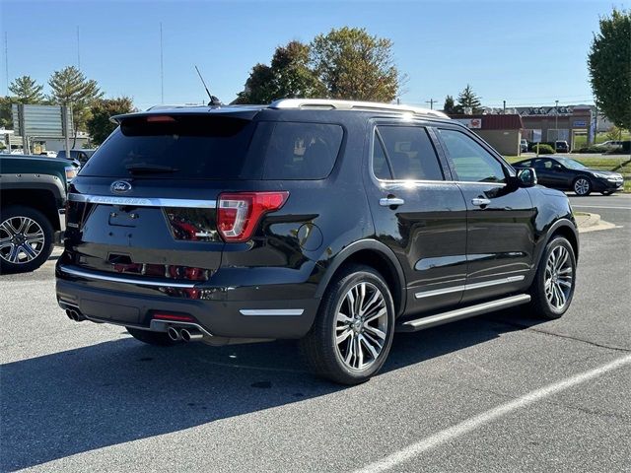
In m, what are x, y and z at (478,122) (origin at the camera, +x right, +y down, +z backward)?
(17.63, -12.30, -75.06)

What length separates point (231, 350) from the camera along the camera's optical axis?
566cm

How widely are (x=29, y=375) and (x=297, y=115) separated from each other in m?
2.64

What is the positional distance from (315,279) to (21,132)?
26.1 meters

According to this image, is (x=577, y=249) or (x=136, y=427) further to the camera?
(x=577, y=249)

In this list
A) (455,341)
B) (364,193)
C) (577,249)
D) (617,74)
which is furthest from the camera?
(617,74)

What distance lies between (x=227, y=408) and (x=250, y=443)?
59cm

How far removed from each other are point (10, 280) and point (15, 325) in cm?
242

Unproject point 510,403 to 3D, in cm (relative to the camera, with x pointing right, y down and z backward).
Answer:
(126, 108, -449)

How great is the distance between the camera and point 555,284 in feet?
22.6

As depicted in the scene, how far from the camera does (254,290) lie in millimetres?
4223

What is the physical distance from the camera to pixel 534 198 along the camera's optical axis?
6.52m

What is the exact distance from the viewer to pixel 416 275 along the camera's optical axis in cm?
520

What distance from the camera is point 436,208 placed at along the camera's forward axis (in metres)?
5.35

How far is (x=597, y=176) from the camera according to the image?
2638 centimetres

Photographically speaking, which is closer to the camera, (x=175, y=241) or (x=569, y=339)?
(x=175, y=241)

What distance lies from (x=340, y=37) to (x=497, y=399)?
1814 inches

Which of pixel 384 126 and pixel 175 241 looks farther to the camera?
pixel 384 126

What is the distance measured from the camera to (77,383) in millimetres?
4781

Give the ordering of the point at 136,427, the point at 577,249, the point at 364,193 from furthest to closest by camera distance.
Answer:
1. the point at 577,249
2. the point at 364,193
3. the point at 136,427

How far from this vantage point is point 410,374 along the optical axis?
5090 millimetres

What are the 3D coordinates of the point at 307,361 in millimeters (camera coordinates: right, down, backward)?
(-57, 842, -4688)

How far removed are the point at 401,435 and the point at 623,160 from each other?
59326 millimetres
